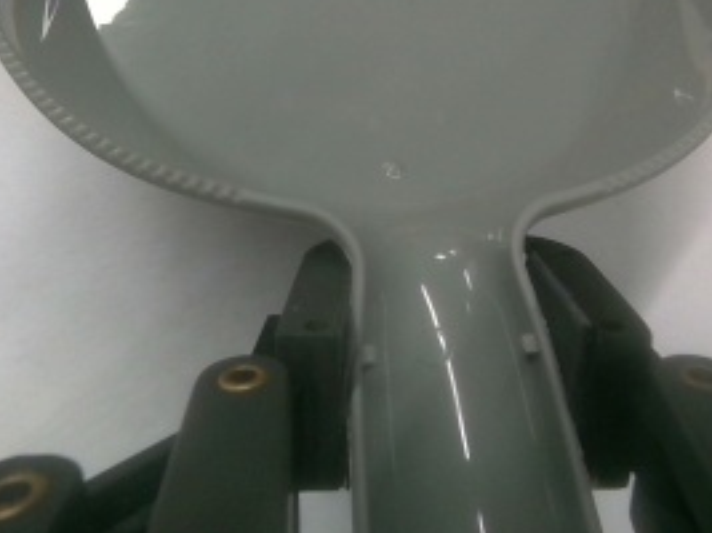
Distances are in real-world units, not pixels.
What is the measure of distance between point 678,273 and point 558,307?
0.333 ft

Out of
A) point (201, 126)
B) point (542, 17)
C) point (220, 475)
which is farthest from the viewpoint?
point (542, 17)

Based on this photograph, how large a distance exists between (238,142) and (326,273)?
5.4 cm

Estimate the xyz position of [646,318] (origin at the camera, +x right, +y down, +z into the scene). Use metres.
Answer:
(0.081, 0.014, 0.156)

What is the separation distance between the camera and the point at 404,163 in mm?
138

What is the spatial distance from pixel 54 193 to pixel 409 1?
11.6cm

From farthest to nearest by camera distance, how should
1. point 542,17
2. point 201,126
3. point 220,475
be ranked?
point 542,17 → point 201,126 → point 220,475

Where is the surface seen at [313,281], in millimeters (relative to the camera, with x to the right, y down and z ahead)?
(-6, 2, 89)

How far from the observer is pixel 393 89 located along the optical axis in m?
0.149

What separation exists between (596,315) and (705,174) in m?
0.136

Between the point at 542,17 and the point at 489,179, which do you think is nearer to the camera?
the point at 489,179

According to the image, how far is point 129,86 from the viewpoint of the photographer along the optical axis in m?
0.136

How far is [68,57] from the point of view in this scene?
0.435ft

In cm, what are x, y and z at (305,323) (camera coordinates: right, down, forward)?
(-0.7, 0.8, 7.7)

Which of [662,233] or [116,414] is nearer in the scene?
[116,414]

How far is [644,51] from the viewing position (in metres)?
0.152

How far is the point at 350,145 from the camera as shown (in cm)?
13.8

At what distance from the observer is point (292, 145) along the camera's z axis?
0.134 m

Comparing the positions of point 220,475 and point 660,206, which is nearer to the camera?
point 220,475

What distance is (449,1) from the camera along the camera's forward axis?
0.526ft

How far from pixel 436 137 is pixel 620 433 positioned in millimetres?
88

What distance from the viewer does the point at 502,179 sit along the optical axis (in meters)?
0.132
